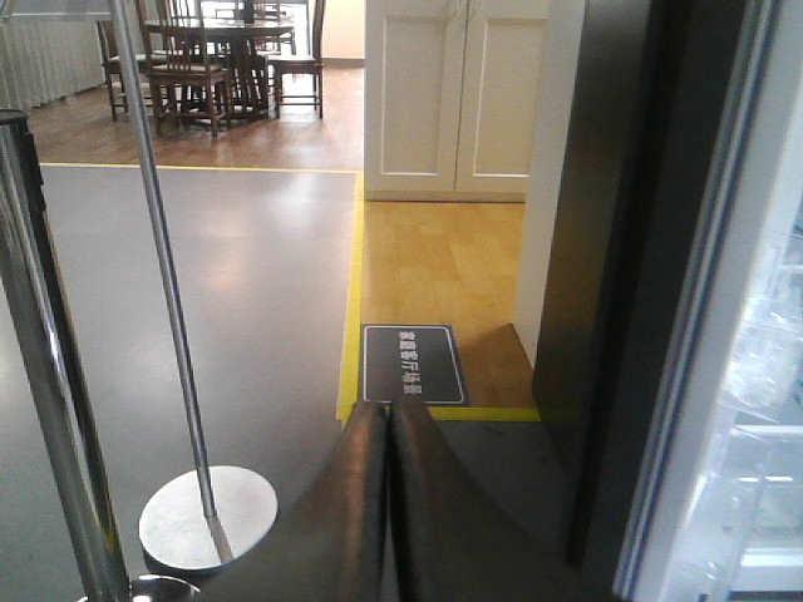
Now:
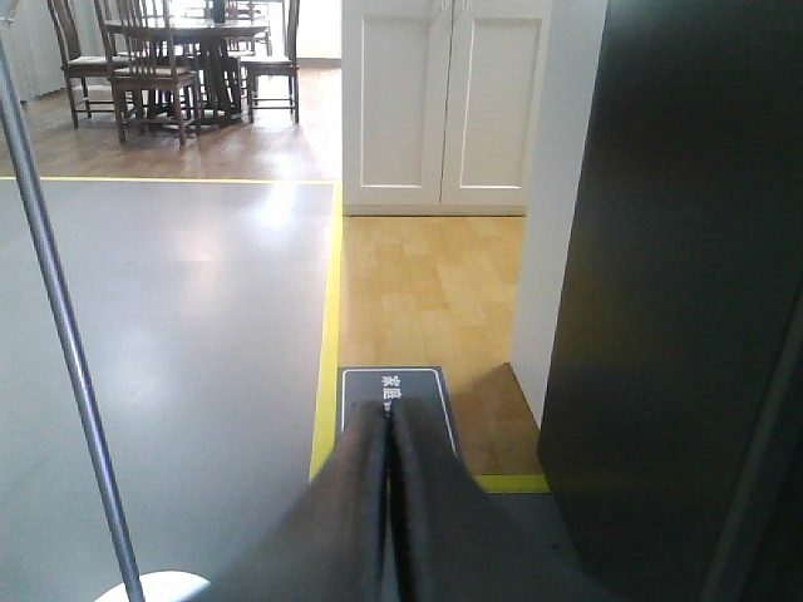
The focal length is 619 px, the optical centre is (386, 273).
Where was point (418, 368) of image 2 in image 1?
[431, 326]
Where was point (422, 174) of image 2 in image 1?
[438, 164]
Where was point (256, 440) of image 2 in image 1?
[290, 378]
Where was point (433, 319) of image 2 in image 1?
[445, 288]
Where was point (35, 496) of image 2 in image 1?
[108, 415]
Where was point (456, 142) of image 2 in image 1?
[469, 133]
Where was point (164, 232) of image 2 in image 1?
[202, 213]
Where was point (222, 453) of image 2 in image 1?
[262, 387]
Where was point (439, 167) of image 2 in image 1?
[454, 156]
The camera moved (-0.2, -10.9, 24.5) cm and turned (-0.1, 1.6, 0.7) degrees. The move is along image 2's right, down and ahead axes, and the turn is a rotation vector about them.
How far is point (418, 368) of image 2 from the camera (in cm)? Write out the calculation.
In image 1: (431, 326)
Lens distortion: small
Corrected for the turn = (431, 326) rotated by (0.1, -1.6, -0.7) degrees = (414, 324)
Parallax in y = 324 - 368 = -44 px
Pixels from centre = 324 - 273 = 51 px
Depth = (focal length · move down - pixels from centre · move ahead) / parallax = (619 · (-10.9) - 51 · 24.5) / (-44) = (-6747.1 - 1249.5) / (-44) = -7996.6 / (-44) = 181.7 cm
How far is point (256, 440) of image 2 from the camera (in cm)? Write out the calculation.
In image 1: (290, 378)
Lens distortion: small
Corrected for the turn = (290, 378) rotated by (0.1, -1.6, -0.7) degrees = (274, 379)
Parallax in y = 379 - 440 = -61 px
Pixels from centre = 379 - 273 = 106 px
Depth = (focal length · move down - pixels from centre · move ahead) / parallax = (619 · (-10.9) - 106 · 24.5) / (-61) = (-6747.1 - 2597) / (-61) = -9344.1 / (-61) = 153.2 cm
